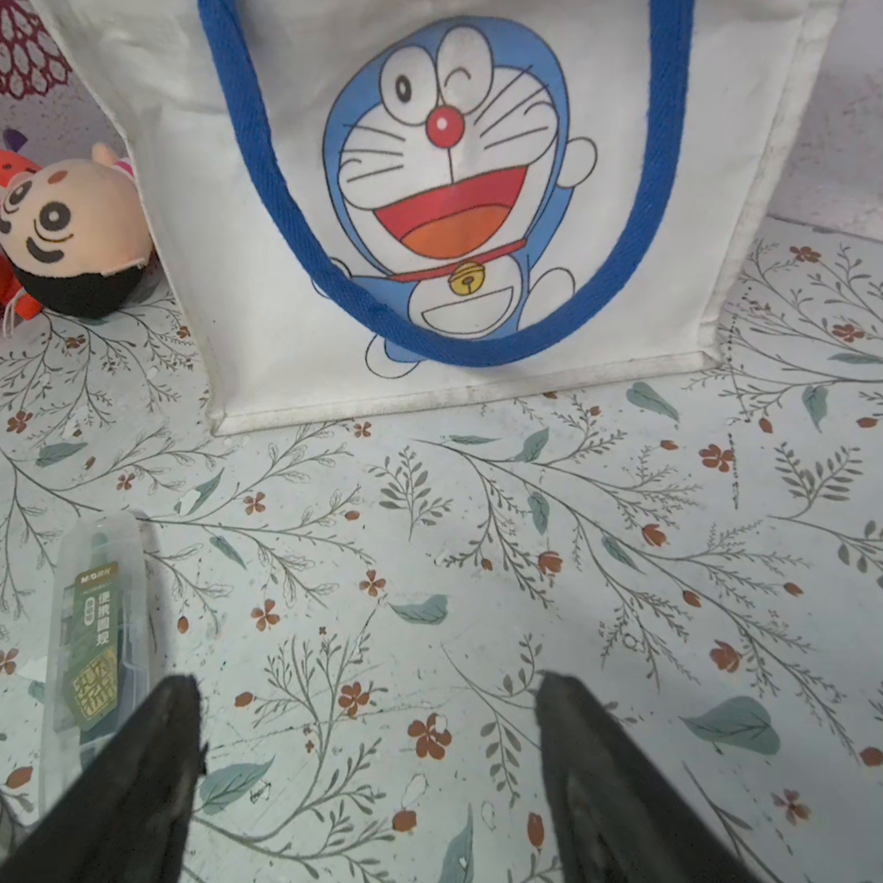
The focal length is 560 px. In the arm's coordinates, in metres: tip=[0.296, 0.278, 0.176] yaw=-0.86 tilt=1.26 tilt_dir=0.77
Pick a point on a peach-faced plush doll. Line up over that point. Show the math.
Peach-faced plush doll: pixel (74, 231)
Where the gripper would land: (440, 869)
Error right in the image ≈ -0.227 m
Error up in the image ≈ 0.322 m
Image right, in the arm's axes = (cos(yaw), sin(yaw)) = (cos(-0.86), sin(-0.86)) = (0.652, -0.758)
Image up, in the arm's axes = (-sin(yaw), cos(yaw)) = (0.758, 0.652)
Move = error right × image right + error up × image up = -0.227 × (0.652, -0.758) + 0.322 × (0.758, 0.652) = (0.096, 0.382) m
Target = tip + move = (0.296, 0.278) + (0.096, 0.382) = (0.392, 0.660) m
Distance to move = √(0.096² + 0.382²) = 0.394 m
Lined up to begin with (within 0.02 m)? 0.394 ≥ 0.02, so no
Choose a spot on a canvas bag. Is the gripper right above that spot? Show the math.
Canvas bag: pixel (456, 127)
Where the gripper would land: (440, 869)
Error right in the image ≈ 0.036 m
Error up in the image ≈ 0.225 m
Image right, in the arm's axes = (cos(yaw), sin(yaw)) = (cos(-0.86), sin(-0.86)) = (0.652, -0.758)
Image up, in the arm's axes = (-sin(yaw), cos(yaw)) = (0.758, 0.652)
Move = error right × image right + error up × image up = 0.036 × (0.652, -0.758) + 0.225 × (0.758, 0.652) = (0.194, 0.119) m
Target = tip + move = (0.296, 0.278) + (0.194, 0.119) = (0.490, 0.397) m
Distance to move = √(0.194² + 0.119²) = 0.228 m
Lined up (within 0.02 m)? 0.228 ≥ 0.02, so no
